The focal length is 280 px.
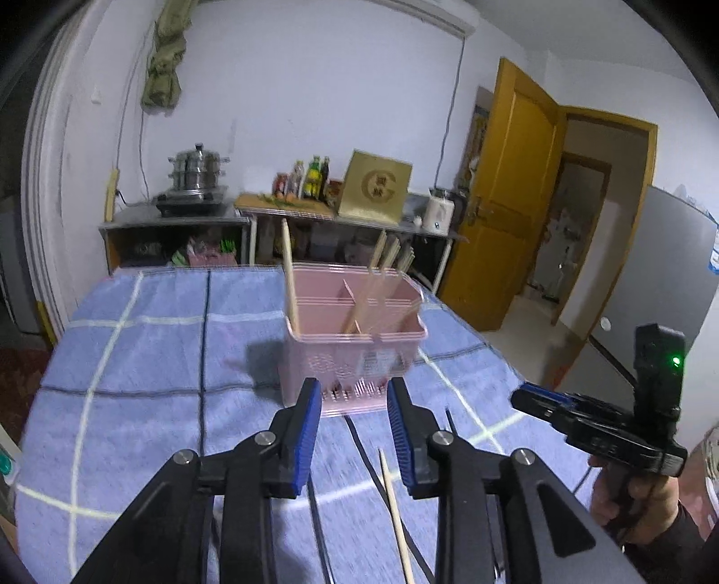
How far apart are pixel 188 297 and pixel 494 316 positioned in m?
2.13

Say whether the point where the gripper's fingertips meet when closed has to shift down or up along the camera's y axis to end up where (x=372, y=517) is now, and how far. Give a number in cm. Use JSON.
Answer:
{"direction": "down", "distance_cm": 15.2}

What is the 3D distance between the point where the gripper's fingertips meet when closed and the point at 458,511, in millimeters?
86

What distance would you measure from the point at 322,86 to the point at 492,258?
1.52m

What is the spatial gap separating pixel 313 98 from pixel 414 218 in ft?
3.03

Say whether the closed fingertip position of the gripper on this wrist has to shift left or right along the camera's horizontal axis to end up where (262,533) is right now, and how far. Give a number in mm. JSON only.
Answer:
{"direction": "left", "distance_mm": 21}

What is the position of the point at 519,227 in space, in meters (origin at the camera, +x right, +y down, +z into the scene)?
(1.142, -0.605, 1.624)

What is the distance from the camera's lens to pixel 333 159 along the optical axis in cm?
142.5

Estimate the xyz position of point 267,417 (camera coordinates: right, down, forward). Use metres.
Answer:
(-0.098, 0.114, 0.279)

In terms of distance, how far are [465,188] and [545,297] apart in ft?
8.84

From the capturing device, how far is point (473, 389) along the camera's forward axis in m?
0.39

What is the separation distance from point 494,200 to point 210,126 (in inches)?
67.36

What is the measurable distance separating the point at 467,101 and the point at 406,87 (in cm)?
47.0

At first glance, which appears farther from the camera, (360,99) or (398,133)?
(398,133)

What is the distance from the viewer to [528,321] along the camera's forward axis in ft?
8.27

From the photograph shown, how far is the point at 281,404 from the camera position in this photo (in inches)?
11.77

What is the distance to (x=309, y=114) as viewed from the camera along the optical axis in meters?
1.24

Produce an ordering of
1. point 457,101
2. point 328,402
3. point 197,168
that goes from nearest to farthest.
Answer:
point 328,402, point 197,168, point 457,101

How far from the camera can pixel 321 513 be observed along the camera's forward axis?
0.20 m

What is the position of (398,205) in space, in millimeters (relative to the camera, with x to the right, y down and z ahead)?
(200, -518, 1229)

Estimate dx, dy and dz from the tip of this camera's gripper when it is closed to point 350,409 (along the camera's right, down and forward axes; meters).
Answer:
(-0.007, 0.077, 0.183)

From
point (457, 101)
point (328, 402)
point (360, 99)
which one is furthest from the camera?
point (457, 101)

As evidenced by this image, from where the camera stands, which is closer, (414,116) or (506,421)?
(506,421)

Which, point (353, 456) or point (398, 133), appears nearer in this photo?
point (353, 456)

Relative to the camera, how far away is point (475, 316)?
1.93 metres

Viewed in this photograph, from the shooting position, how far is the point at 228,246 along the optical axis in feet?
3.62

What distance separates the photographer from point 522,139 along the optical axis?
123.9 cm
